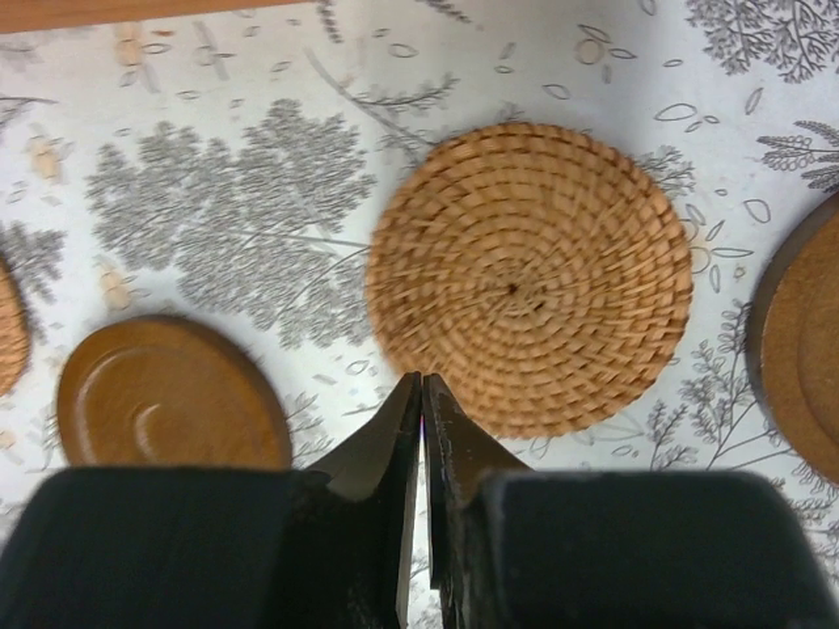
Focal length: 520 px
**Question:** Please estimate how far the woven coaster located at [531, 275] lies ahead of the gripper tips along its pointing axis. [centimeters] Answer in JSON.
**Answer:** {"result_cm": 3.8}

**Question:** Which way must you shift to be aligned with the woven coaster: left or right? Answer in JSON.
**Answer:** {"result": "right"}

